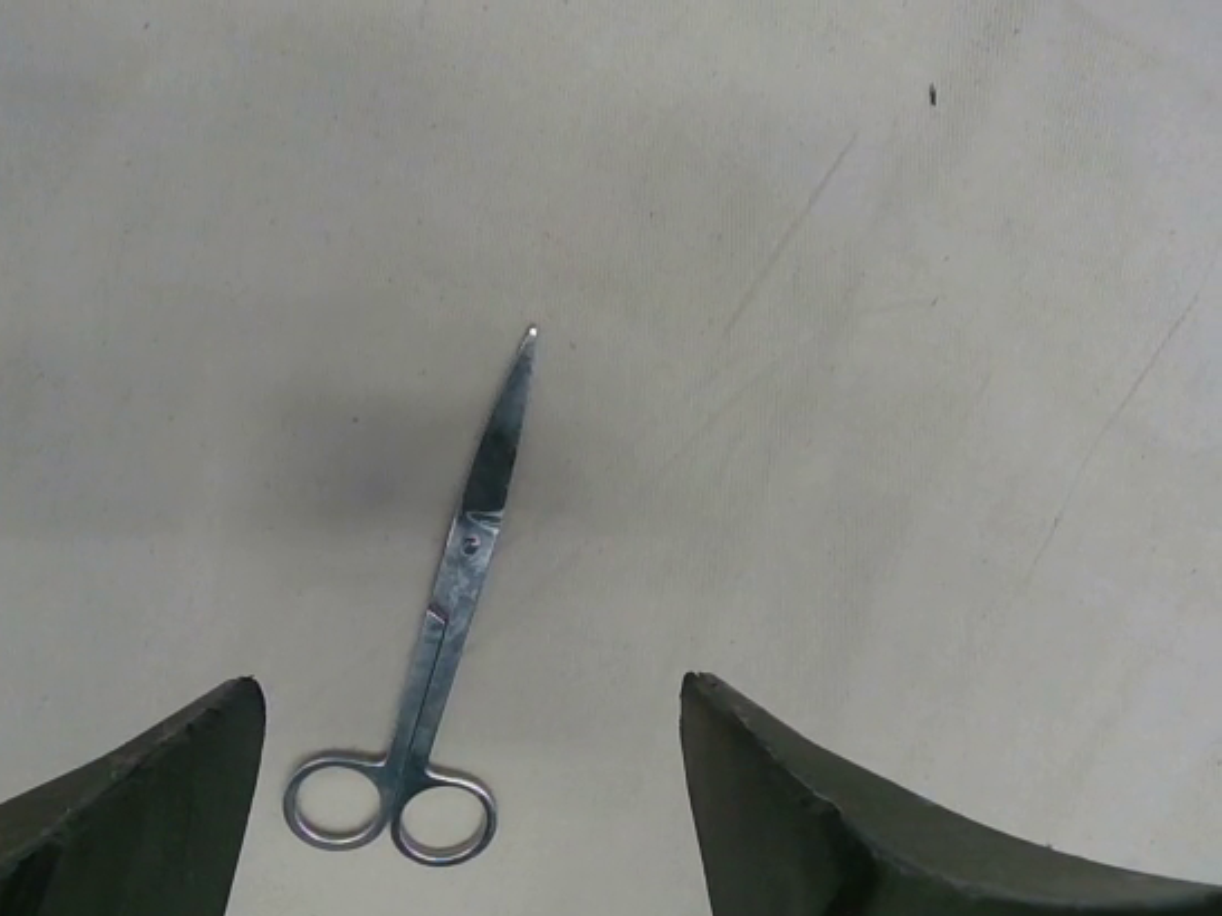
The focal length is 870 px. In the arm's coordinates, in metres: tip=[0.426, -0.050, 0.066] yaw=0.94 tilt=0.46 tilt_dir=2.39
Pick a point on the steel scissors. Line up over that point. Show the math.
Steel scissors: pixel (401, 776)
Going straight down, the gripper lands at: (469, 574)
Gap right in the image ≈ -0.017 m
Gap up in the image ≈ -0.053 m
Image right, in the arm's axes = (cos(yaw), sin(yaw)) = (cos(0.94), sin(0.94)) = (0.590, 0.808)
Image up, in the arm's axes = (-sin(yaw), cos(yaw)) = (-0.808, 0.590)
Move = gap right · image right + gap up · image up = -0.017 · (0.590, 0.808) + (-0.053) · (-0.808, 0.590) = (0.033, -0.045) m
New position = tip + move = (0.426, -0.050) + (0.033, -0.045) = (0.459, -0.095) m
Distance to move = √(0.033² + (-0.045)²) = 0.056 m
Already lined up (within 0.02 m)? 0.056 ≥ 0.02, so no
